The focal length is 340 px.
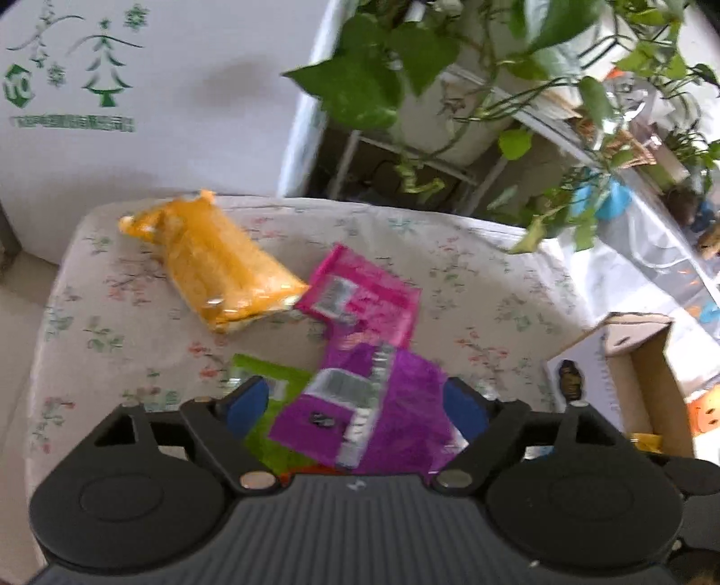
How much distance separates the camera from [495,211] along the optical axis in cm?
41.9

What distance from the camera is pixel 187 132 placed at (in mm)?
231

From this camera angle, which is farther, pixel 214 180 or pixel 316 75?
pixel 214 180

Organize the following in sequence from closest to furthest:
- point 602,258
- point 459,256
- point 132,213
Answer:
1. point 132,213
2. point 459,256
3. point 602,258

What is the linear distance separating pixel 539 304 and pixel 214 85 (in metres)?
0.38

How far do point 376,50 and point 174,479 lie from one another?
11.31 inches

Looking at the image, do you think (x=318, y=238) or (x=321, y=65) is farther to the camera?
(x=318, y=238)

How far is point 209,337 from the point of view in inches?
7.95

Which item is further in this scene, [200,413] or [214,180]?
[214,180]

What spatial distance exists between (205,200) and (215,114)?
0.263ft

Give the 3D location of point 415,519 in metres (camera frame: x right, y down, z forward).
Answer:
(0.010, 0.038, 0.049)

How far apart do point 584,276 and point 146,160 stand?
0.65 metres

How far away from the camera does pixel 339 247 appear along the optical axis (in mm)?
263

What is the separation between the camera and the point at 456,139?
9.70 inches

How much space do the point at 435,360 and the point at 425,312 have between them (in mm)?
44

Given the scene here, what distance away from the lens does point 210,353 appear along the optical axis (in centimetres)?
19.6

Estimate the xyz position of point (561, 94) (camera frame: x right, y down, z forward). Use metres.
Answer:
(0.203, -0.206, 0.239)

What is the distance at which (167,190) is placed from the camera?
0.923 feet

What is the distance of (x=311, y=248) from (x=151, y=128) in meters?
0.18

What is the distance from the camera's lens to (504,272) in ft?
1.13

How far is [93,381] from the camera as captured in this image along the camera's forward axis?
0.514 feet

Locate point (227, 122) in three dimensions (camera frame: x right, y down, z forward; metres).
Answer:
(-0.102, -0.143, 0.225)

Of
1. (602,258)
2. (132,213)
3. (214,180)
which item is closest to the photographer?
(132,213)
